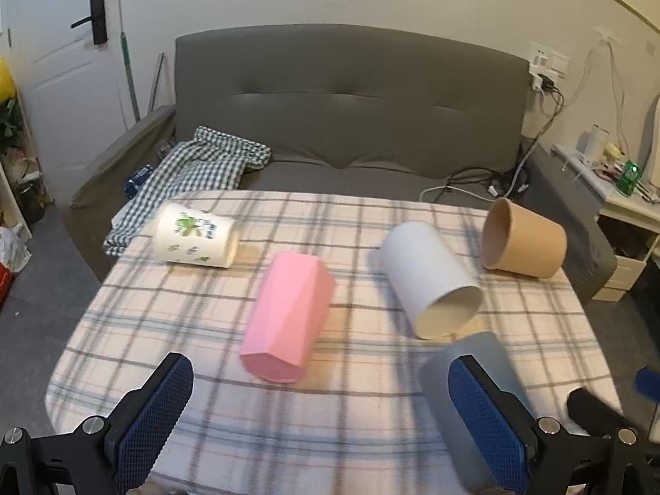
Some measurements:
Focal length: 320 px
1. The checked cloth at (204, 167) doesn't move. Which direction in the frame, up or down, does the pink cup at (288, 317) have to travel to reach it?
up
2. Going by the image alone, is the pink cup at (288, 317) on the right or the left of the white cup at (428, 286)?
left
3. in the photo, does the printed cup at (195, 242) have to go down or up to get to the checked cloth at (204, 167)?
up
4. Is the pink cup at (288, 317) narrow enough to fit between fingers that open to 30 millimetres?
Nope.
